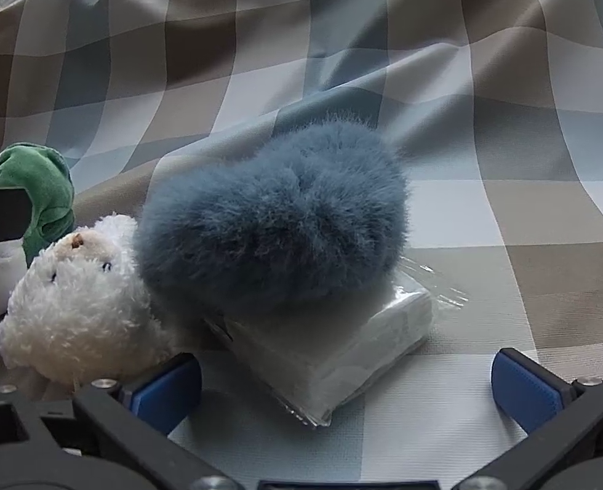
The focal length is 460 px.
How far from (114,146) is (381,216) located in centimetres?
27.3

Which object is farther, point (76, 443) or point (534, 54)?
point (534, 54)

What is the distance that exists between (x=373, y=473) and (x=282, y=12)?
1.080 ft

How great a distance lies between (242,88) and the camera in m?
0.322

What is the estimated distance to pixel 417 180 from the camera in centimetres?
24.5

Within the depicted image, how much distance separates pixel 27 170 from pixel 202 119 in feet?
0.524

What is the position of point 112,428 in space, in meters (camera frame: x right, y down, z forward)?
(-0.036, 0.034, 0.076)

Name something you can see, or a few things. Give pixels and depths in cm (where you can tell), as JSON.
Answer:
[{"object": "clear-wrapped white packet", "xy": [339, 345]}, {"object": "fluffy white plush", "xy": [78, 305], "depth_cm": 13.9}]

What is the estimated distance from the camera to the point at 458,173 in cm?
24.6

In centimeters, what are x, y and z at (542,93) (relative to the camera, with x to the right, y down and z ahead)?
(15.8, -10.2, 26.4)

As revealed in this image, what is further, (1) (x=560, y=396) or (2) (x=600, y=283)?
(2) (x=600, y=283)

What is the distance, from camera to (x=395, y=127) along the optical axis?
0.268 meters

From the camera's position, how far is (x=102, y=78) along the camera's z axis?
36.8 cm

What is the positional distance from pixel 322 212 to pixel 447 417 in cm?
7.3

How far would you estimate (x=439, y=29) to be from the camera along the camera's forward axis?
0.299 m

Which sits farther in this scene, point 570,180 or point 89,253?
point 570,180

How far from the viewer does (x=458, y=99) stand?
0.262 metres

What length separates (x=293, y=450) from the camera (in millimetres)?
129
